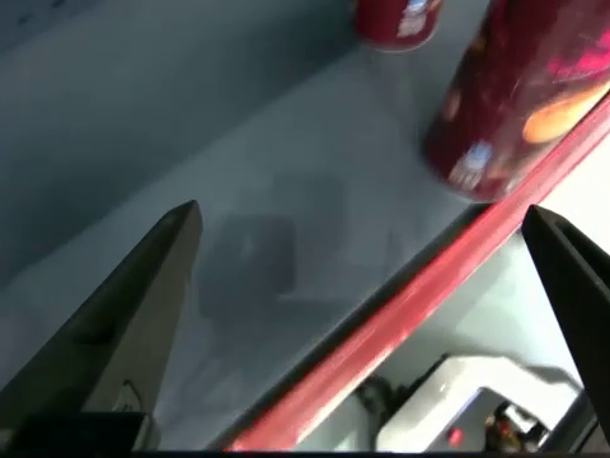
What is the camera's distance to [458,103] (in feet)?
0.682

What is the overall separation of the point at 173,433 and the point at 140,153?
0.162 m

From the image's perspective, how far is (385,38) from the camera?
288mm

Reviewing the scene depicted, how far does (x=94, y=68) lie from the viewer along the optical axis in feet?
0.955

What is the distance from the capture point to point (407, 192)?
24.8cm

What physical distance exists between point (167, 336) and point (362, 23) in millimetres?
263

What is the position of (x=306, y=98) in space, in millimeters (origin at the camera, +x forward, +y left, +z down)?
(278, -2, -86)

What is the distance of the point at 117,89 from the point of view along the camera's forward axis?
0.931 feet

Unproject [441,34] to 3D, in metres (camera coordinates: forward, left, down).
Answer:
(0.295, -0.099, -0.140)

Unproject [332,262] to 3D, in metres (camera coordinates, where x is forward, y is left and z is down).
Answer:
(0.232, -0.016, 0.019)

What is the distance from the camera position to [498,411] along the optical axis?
88.2cm

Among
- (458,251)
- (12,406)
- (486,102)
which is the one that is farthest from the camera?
(458,251)

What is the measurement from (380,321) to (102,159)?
0.193 metres

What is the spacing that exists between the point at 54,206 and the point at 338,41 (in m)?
0.213

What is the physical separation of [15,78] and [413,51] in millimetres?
270

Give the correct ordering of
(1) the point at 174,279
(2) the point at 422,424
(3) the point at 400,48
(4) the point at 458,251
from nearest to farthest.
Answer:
(1) the point at 174,279 < (4) the point at 458,251 < (3) the point at 400,48 < (2) the point at 422,424

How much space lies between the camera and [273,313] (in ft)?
0.727

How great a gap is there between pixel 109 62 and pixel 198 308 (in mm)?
186

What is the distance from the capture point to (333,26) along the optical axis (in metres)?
0.300

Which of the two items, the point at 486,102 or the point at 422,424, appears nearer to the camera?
the point at 486,102

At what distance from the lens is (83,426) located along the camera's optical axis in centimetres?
6.4

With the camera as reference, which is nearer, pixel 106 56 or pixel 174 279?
pixel 174 279

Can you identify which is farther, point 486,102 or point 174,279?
point 486,102
